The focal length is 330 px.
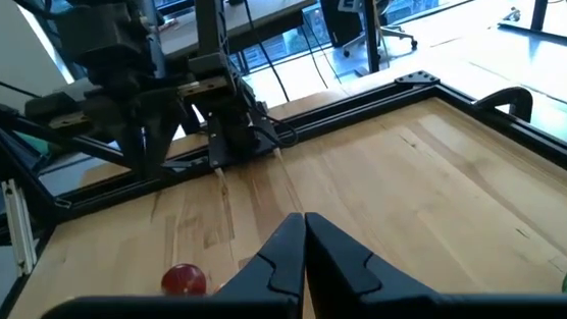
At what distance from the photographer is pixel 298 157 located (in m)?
0.559

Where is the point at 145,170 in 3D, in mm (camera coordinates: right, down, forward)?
(-124, 10, 293)

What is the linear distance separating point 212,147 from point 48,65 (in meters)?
3.123

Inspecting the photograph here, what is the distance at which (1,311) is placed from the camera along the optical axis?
1.402 feet

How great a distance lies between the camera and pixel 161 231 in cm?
48.6

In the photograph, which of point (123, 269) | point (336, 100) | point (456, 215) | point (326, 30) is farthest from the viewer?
point (326, 30)

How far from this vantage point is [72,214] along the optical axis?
0.568 metres

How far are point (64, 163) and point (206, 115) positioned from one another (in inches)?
113.94

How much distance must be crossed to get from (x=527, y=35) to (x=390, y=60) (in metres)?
1.082

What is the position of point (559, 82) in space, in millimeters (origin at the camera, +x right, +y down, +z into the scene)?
(1711, -481, 2075)

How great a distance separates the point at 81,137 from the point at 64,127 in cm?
3.4

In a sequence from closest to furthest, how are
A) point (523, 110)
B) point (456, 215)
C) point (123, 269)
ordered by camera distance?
point (456, 215) < point (123, 269) < point (523, 110)

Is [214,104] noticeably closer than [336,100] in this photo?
Yes

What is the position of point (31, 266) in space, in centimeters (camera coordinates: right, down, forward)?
(-38.3, 16.2, 48.4)

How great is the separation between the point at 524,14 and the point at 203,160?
3574mm

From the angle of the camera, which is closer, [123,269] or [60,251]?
[123,269]

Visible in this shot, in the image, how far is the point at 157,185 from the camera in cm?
57.9

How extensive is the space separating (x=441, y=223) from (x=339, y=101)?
1.125 ft

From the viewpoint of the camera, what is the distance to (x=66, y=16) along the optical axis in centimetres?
24.5

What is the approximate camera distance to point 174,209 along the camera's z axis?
0.523 m

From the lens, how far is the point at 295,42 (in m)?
3.571

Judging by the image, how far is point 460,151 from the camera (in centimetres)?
47.1

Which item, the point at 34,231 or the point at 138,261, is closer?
the point at 138,261
